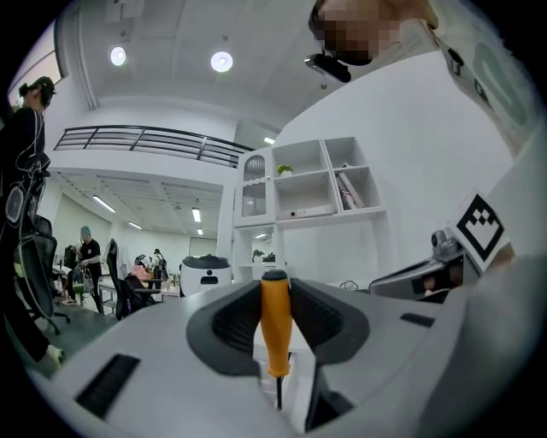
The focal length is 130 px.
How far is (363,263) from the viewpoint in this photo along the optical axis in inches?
37.90

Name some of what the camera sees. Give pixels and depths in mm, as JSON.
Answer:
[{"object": "orange-handled screwdriver", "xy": [275, 321], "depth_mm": 88}]

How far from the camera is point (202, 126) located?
2.74 meters

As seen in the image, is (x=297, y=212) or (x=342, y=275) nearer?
(x=297, y=212)

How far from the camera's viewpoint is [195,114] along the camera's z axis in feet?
8.86

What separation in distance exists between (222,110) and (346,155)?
4073 millimetres

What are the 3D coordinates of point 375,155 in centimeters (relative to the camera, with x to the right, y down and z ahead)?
(90.1, -60.4, 92.6)

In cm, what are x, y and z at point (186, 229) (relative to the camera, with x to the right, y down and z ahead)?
(-343.8, 30.0, 442.4)

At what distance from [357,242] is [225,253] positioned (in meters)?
1.93

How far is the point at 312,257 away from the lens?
1487 millimetres

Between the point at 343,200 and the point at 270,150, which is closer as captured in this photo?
the point at 343,200

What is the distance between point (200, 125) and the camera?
106.27 inches

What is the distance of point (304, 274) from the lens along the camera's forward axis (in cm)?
155.9

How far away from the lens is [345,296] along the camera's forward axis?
6.5 centimetres

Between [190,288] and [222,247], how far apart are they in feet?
3.63

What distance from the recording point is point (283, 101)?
3.49 m

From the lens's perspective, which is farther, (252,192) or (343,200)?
(252,192)

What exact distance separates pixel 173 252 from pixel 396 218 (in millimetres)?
6130
